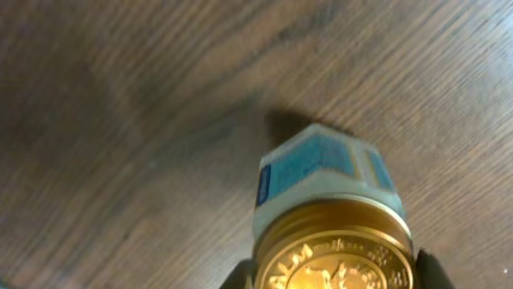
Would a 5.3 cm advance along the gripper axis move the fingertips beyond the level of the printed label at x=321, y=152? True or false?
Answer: true
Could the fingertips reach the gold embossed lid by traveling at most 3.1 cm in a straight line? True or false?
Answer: true
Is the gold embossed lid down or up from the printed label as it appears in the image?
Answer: down
